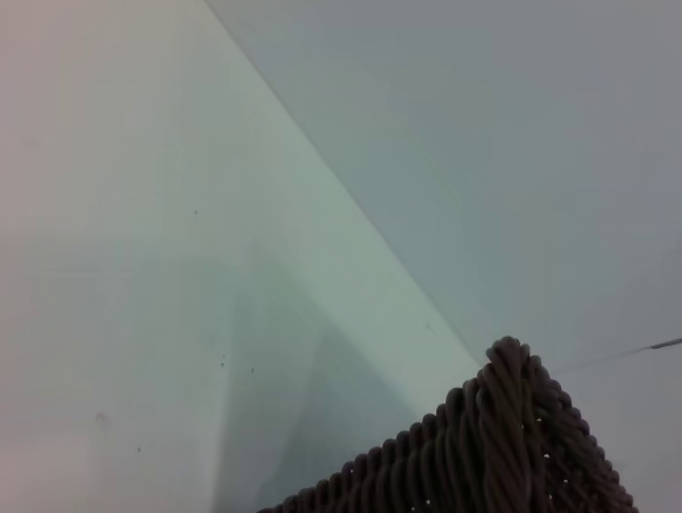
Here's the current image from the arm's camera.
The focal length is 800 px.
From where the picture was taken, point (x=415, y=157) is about 19 inches away.
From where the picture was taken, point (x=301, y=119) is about 18 inches away.
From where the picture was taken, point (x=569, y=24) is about 16 inches away.
